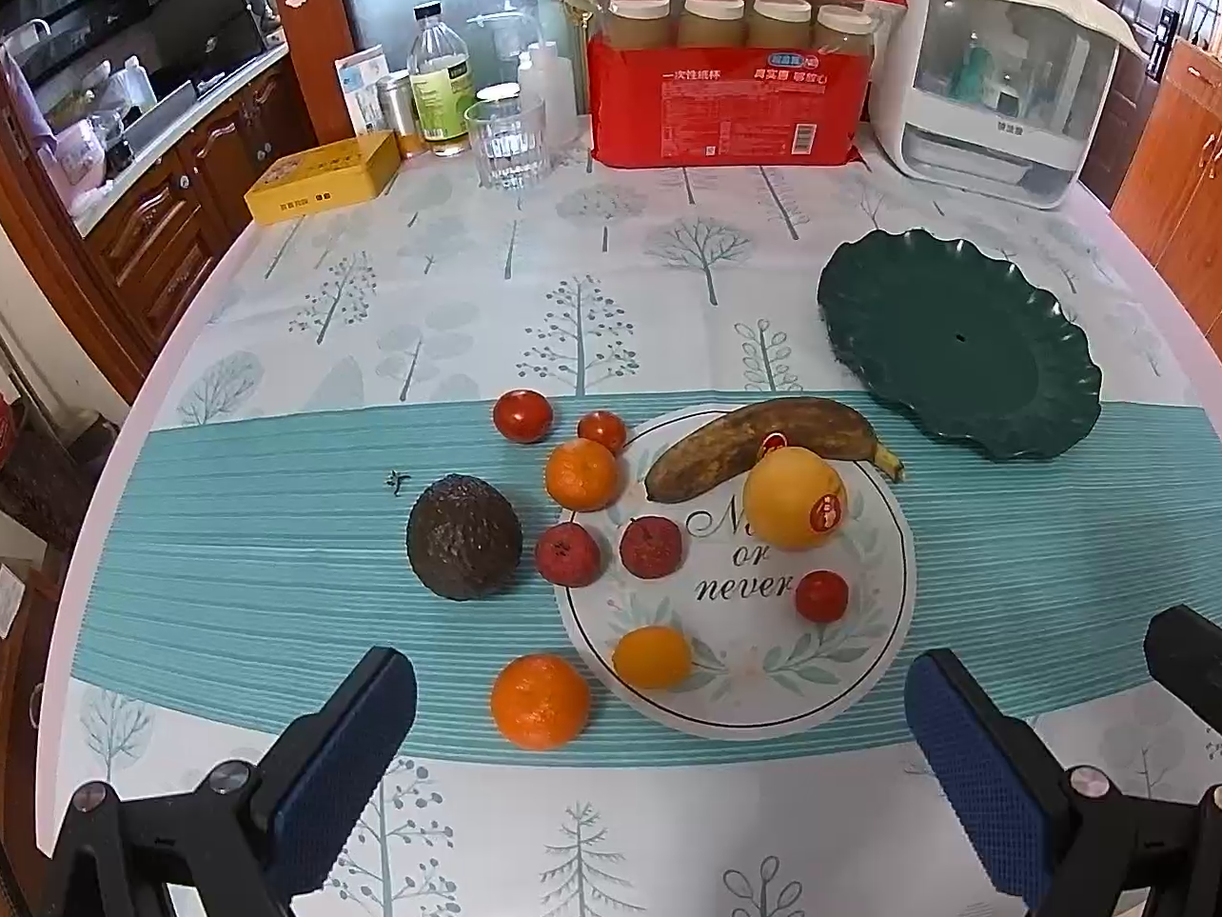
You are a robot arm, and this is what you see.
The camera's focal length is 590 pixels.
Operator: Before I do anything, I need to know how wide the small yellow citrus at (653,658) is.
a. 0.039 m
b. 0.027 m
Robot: a. 0.039 m
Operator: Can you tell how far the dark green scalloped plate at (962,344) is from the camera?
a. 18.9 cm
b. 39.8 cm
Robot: b. 39.8 cm
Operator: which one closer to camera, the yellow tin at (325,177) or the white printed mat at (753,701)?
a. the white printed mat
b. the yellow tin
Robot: a. the white printed mat
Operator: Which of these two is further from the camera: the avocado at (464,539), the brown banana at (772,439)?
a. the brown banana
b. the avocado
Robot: a. the brown banana
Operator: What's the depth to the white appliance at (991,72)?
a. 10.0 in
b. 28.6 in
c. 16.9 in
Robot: c. 16.9 in
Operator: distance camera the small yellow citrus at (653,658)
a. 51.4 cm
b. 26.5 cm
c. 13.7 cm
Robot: b. 26.5 cm
